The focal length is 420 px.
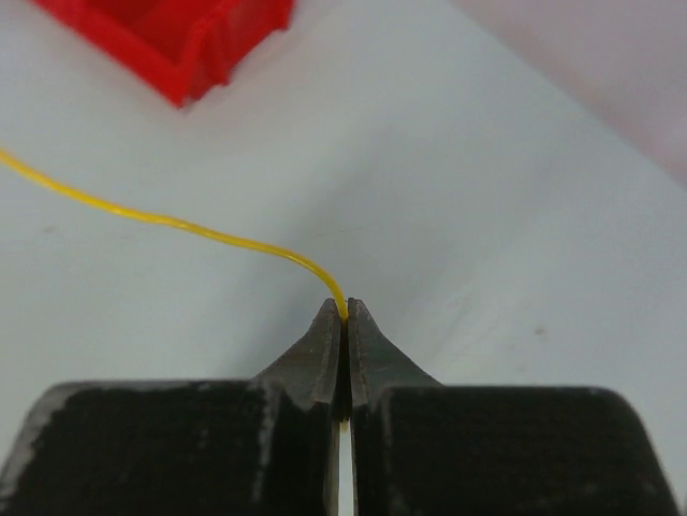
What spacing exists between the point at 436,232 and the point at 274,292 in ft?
0.500

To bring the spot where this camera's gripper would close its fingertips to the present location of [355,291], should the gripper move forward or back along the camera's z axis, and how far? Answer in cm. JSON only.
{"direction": "forward", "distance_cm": 19.9}

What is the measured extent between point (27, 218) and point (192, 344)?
0.165 meters

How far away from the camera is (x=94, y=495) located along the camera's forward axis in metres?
0.029

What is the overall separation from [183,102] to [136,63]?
0.050 metres

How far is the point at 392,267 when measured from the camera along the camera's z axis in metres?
0.360

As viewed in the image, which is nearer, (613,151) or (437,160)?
(437,160)

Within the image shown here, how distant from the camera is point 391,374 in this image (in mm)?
82

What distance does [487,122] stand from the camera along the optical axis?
1.385 feet

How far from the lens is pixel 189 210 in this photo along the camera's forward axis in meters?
0.348

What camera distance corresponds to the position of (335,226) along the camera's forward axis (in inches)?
14.30

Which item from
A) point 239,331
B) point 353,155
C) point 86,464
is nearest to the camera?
point 86,464

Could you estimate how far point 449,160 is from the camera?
15.80 inches

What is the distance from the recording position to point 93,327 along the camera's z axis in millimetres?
310

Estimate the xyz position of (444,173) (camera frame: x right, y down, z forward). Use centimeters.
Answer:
(9.1, -8.2, 39.6)

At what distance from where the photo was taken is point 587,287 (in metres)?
0.385

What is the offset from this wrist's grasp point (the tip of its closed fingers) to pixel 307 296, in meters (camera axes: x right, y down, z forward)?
(-0.032, 0.012, 0.192)

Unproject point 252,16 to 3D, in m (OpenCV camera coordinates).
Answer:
(-0.083, -0.212, 0.362)

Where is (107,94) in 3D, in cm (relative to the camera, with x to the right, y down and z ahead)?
(-21.2, -14.7, 36.7)

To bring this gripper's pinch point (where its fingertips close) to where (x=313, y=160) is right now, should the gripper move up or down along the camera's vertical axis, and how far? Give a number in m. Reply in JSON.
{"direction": "up", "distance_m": 0.107}

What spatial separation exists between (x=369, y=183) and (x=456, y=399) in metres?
0.357

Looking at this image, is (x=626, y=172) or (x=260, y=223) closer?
(x=260, y=223)

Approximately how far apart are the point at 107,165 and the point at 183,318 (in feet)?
0.483

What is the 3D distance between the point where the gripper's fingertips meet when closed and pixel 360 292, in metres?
0.200

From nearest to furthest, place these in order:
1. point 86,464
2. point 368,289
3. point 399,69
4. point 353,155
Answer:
point 86,464, point 368,289, point 353,155, point 399,69

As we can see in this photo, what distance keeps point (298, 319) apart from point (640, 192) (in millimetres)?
371

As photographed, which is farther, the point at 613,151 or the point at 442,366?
the point at 613,151
